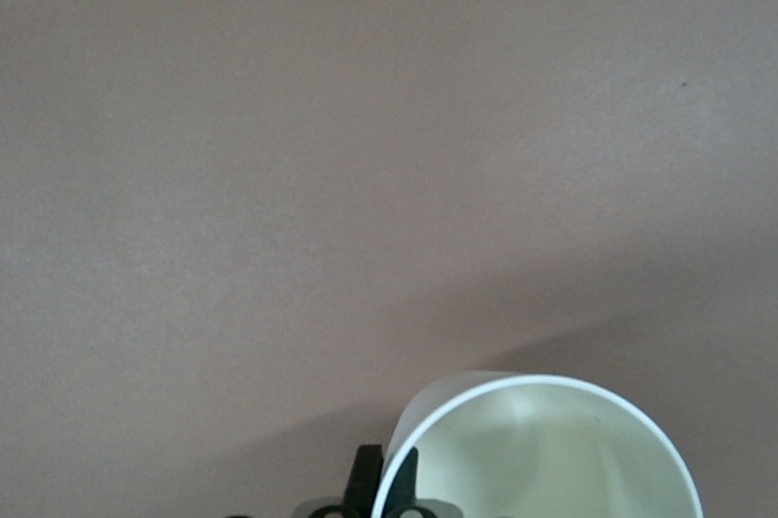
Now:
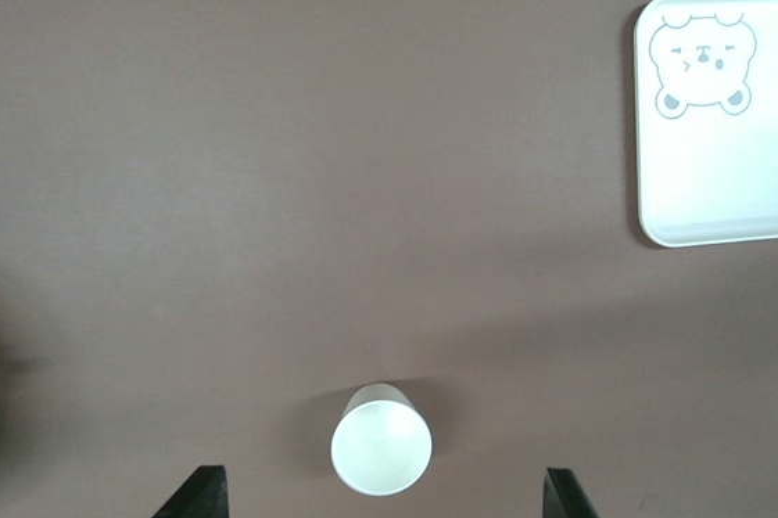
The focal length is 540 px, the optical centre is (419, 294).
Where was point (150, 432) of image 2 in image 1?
[24, 484]
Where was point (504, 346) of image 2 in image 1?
[645, 226]
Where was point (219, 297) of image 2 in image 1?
[119, 209]
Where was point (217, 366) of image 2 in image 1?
[131, 338]
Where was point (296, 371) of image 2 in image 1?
[276, 328]
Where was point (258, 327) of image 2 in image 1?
[197, 255]
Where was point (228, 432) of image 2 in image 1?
[168, 462]
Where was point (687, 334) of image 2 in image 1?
out of view
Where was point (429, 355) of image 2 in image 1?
[514, 261]
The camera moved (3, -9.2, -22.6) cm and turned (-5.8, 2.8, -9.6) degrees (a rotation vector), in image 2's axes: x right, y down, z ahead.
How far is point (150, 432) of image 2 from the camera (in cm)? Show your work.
Same point in image 1: (24, 484)
Lens distortion: small
Corrected for the turn = (24, 484) rotated by (5.8, -2.8, 9.6) degrees = (-30, 360)
Disparity in x = -30 - 150 = -180 px
Pixels from centre = -30 - 419 = -449 px
Depth = (focal length × move right - pixels from centre × move ahead) / disparity = (540 × 3 - (-449) × (-22.6)) / (-180) = (1620 - 10147.4) / (-180) = -8527.4 / (-180) = 47.4 cm
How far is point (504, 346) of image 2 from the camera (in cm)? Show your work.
Same point in image 1: (645, 226)
Lens distortion: small
Corrected for the turn = (645, 226) rotated by (5.8, -2.8, 9.6) degrees = (630, 208)
Disparity in y = 208 - 346 = -138 px
Pixels from centre = 208 - 294 = -86 px
Depth = (focal length × move down - pixels from centre × move ahead) / disparity = (540 × (-9.2) - (-86) × (-22.6)) / (-138) = (-4968 - 1943.6) / (-138) = -6911.6 / (-138) = 50.1 cm
